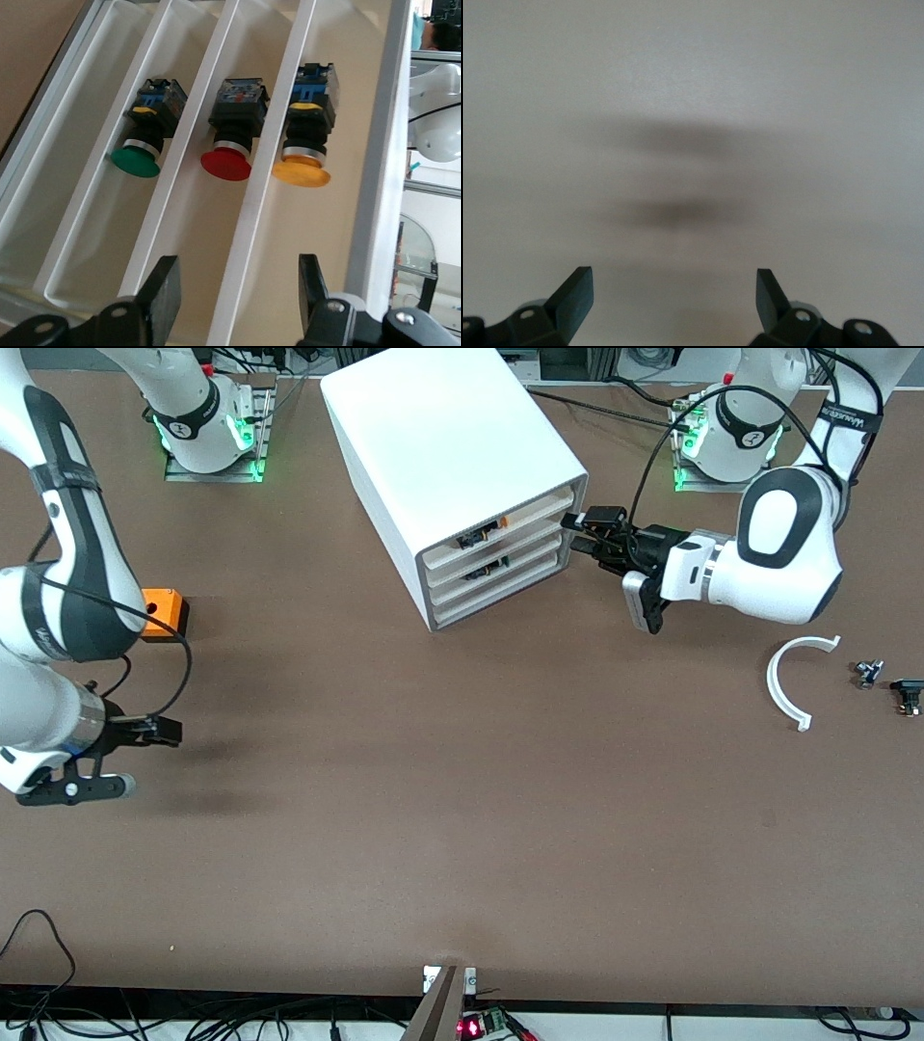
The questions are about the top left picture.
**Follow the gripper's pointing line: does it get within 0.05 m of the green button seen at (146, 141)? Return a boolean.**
false

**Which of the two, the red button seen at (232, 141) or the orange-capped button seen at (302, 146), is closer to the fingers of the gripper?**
the orange-capped button

